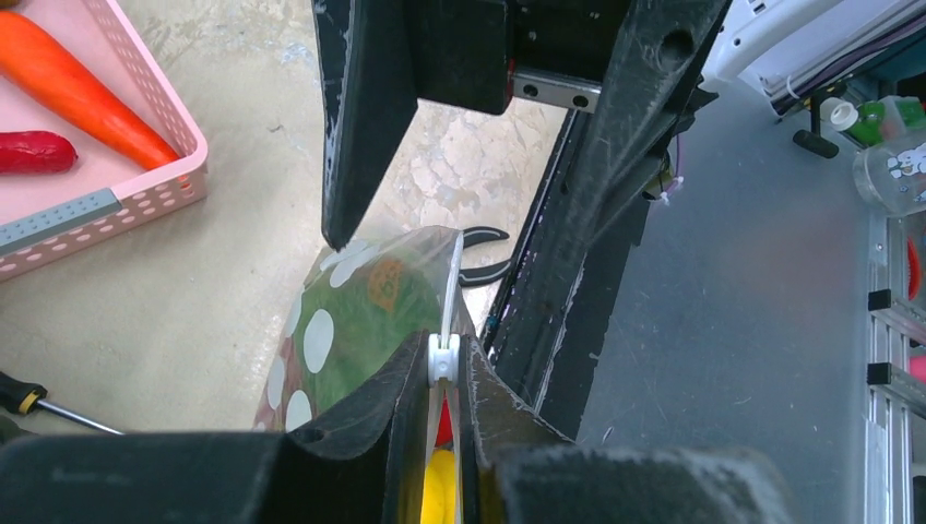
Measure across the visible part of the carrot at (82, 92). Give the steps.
Real size ~ 3.8 cm
Edge pixels: (62, 116), (95, 77)
Size in pixels = sqrt((95 - 62)**2 + (116 - 77)**2) = 51 px
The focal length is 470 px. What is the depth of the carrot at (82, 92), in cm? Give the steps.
Depth = focal length * real size / size in pixels = 470 * 3.8 / 51 = 35.0 cm
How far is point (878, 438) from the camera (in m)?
0.593
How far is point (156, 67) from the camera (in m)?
0.324
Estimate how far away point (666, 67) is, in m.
0.117
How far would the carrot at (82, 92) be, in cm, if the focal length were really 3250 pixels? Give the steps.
Depth = focal length * real size / size in pixels = 3250 * 3.8 / 51 = 242.2 cm
